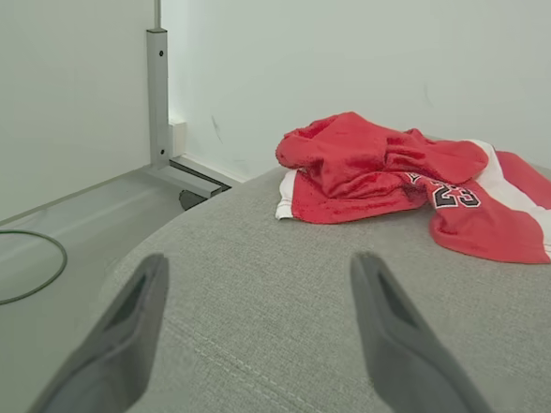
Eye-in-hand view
Query: the garment at [432, 184] further than 30 inches from cam
Return a boolean.
Result: False
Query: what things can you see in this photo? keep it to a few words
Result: crumpled clothing, grey surface, cable, metal post, gripper fingers
Query: The spot at [534, 306] — depth? In inches, please. Roughly is fine. Reply in plain English.
Result: Looking through the camera, the spot at [534, 306] is about 12 inches away.
Query: How far from the camera would you say the spot at [143, 31] is? In inches, please. Roughly is fine. Reply in plain English.
Result: The camera is separated from the spot at [143, 31] by 38 inches.
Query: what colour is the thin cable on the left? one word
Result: green
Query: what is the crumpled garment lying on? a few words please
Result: a grey fabric-like surface
Query: From this vantage point, how far off is the spot at [312, 95]? In inches, please. Roughly is fine. Reply in plain English.
Result: The estimated depth of the spot at [312, 95] from the camera is 36 inches.
